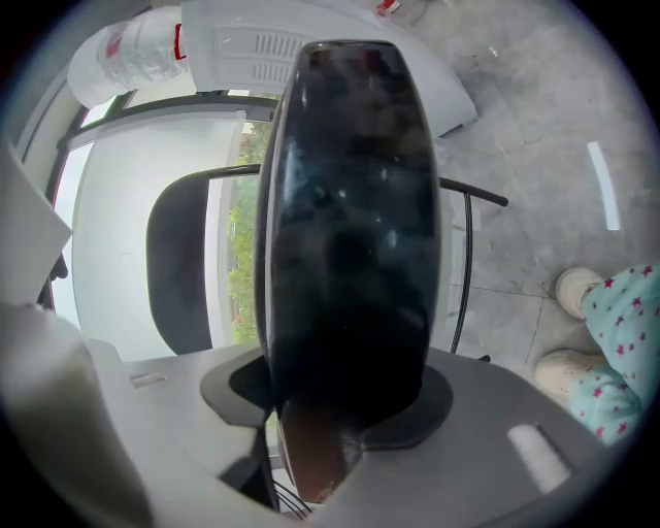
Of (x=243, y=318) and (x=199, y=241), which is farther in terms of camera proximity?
(x=243, y=318)

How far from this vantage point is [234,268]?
68.0 centimetres

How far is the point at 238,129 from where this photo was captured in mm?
618

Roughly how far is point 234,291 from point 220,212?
0.38m

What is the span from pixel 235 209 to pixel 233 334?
616 mm

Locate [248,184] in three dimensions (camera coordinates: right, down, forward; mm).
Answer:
(-408, -390, 690)

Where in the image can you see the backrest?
(180, 263)

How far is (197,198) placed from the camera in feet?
1.73

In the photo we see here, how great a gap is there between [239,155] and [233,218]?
0.34 meters

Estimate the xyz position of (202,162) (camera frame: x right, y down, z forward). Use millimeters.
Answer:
(-630, -494, 574)

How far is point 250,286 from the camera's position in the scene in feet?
2.32

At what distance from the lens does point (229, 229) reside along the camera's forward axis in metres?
0.66

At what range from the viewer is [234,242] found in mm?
675

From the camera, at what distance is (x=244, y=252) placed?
2.293 feet

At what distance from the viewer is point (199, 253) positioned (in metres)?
0.55

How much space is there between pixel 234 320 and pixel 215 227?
0.46 meters
